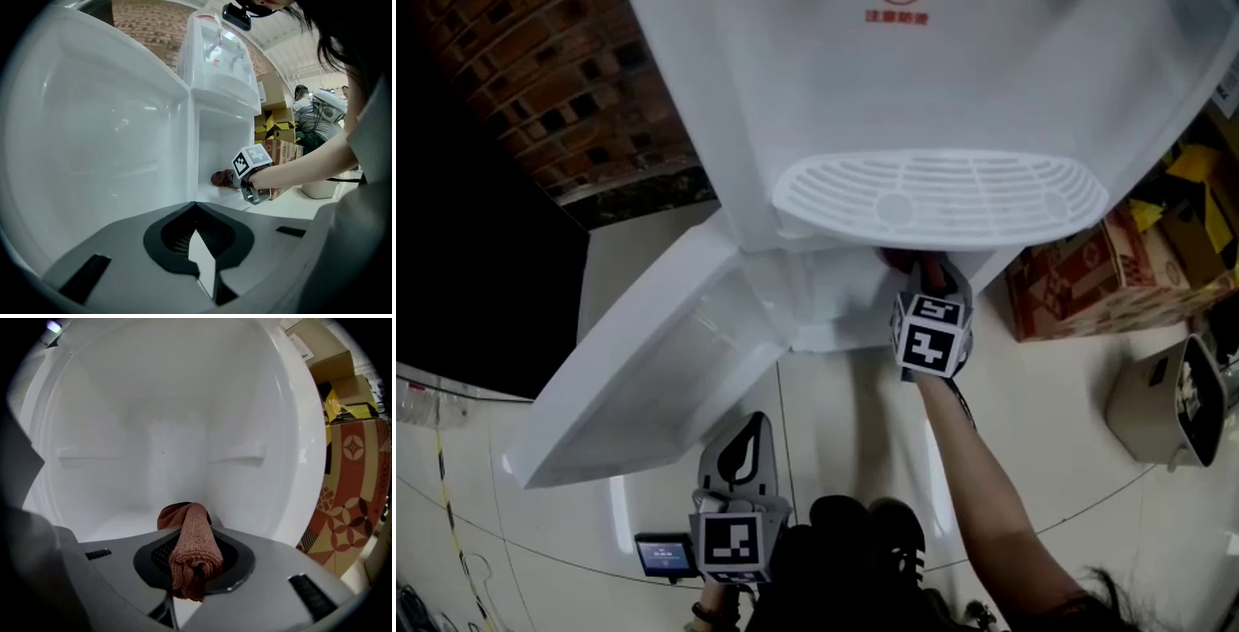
Along the camera's viewing axis, the reddish-brown cloth seen at (193, 545) is 5.7 centimetres out.
The distance from the camera to the spot at (149, 454) is 19.2 centimetres.
The z-distance from the camera to the spot at (153, 429) is 18.3 centimetres.
For the spot at (156, 420) versus the spot at (168, 536), closer to the camera is the spot at (168, 536).
From the look of it, the spot at (126, 434) is 17.4 centimetres from the camera.
